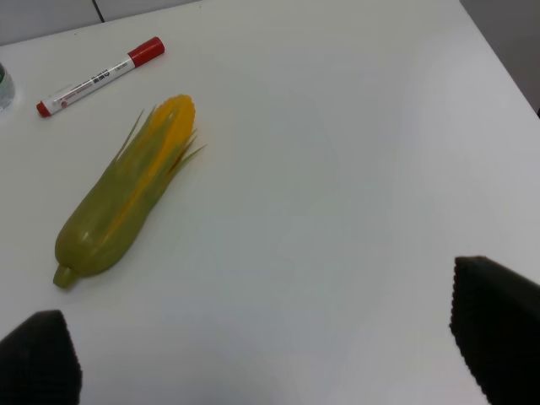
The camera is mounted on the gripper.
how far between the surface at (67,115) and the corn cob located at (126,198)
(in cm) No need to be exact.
18 centimetres
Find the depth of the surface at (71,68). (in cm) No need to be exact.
60 centimetres
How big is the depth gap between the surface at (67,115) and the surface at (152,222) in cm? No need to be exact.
9 centimetres
